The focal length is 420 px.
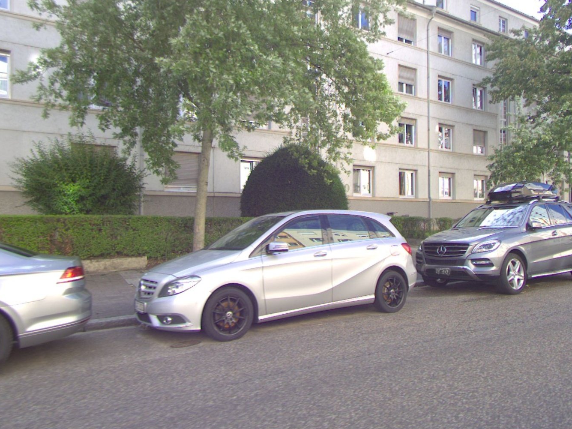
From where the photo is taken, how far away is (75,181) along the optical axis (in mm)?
11386

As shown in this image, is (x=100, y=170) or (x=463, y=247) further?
(x=100, y=170)

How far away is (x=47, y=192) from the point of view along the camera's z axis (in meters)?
11.2

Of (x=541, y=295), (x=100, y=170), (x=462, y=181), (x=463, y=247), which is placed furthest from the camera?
(x=462, y=181)

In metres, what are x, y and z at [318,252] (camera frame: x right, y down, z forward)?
(0.44, 0.50, 5.86)

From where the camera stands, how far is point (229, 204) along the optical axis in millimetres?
19358

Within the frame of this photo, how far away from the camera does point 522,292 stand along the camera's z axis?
7893 millimetres

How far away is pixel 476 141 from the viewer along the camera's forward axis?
29611 mm

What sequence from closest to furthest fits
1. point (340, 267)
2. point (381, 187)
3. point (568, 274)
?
point (340, 267) < point (568, 274) < point (381, 187)

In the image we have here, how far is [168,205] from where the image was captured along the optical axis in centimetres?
1787

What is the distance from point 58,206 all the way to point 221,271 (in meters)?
8.15

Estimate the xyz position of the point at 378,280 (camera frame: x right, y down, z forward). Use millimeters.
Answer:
(1396, 957, 6380)

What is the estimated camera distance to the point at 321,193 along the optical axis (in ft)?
47.3

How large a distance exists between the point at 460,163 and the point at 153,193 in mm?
20384

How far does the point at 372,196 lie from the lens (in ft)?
78.8

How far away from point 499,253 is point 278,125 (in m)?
4.80

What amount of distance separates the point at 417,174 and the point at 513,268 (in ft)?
62.1

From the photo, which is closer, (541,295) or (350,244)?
(350,244)

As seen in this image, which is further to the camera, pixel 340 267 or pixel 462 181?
pixel 462 181

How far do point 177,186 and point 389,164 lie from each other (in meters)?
12.8

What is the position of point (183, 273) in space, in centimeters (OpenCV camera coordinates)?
(-123, 68, 509)

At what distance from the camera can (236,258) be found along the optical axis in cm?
521

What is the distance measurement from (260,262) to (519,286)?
5408mm
